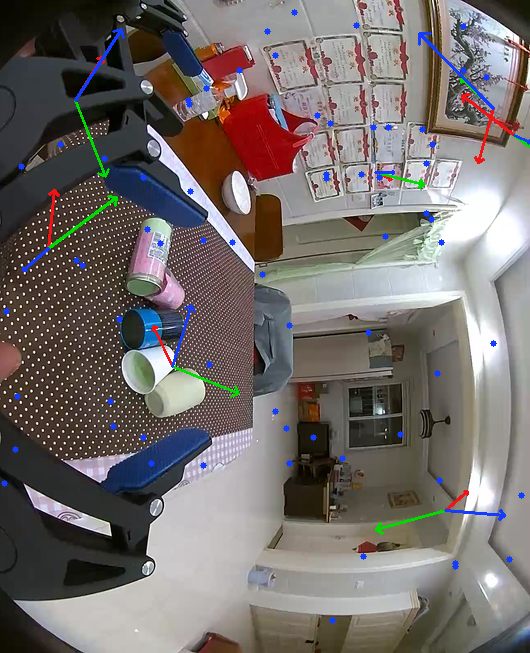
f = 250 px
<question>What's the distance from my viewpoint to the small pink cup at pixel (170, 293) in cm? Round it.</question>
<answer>43 centimeters</answer>
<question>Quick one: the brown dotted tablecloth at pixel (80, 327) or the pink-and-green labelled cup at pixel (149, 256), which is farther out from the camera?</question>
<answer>the pink-and-green labelled cup</answer>
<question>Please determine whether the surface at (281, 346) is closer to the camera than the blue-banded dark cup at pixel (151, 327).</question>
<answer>no</answer>
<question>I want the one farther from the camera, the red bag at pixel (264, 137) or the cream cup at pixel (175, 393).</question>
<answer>the red bag</answer>
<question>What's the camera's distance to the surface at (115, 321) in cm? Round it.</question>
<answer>36 centimeters</answer>
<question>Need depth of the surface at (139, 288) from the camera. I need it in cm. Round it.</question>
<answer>38 centimeters</answer>
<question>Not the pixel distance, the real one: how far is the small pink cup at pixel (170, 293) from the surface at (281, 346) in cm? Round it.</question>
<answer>81 centimeters</answer>
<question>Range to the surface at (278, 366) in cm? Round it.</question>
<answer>116 centimeters</answer>
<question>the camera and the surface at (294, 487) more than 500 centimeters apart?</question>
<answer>no</answer>
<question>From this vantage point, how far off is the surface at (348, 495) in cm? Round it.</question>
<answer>393 centimeters</answer>
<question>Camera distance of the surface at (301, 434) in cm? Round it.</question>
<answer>454 centimeters</answer>
